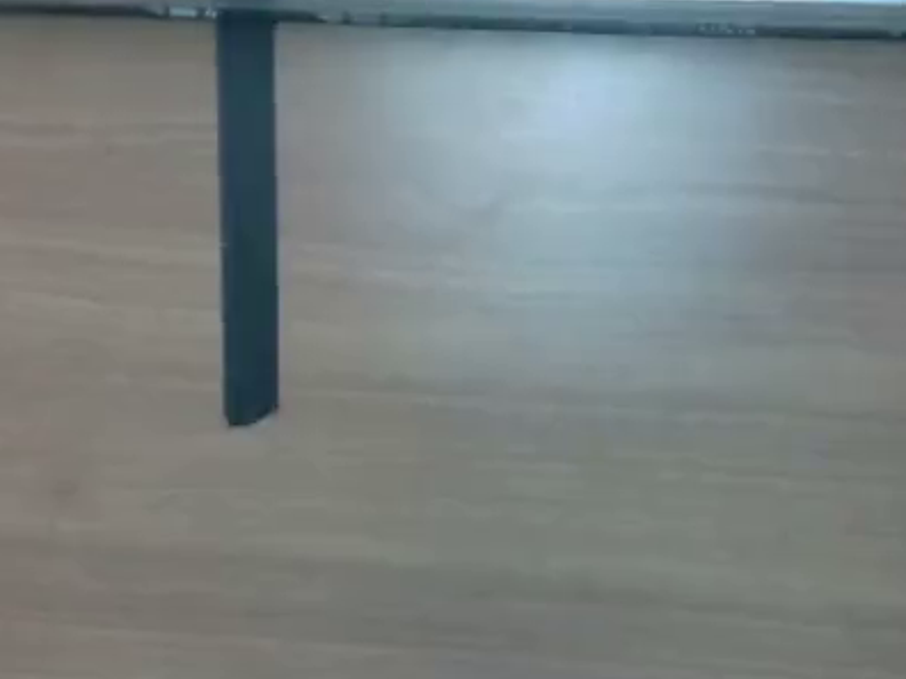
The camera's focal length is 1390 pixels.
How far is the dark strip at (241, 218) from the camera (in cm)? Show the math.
True size: about 2.3 cm
Endpoints: (220, 219), (277, 218)
Size in the image = sqrt((277 - 220)^2 + (219 - 218)^2) = 57 px
Depth = focal length * true size / size in the image = 1390 * 2.3 / 57 = 56.1 cm
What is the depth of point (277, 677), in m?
0.592
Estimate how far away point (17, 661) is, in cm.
61.0
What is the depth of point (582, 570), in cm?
56.3
